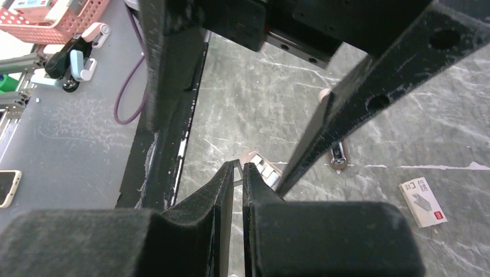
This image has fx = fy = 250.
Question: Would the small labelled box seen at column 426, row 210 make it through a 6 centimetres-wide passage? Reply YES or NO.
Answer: YES.

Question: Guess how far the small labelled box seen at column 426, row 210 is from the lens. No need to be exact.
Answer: 29 centimetres.

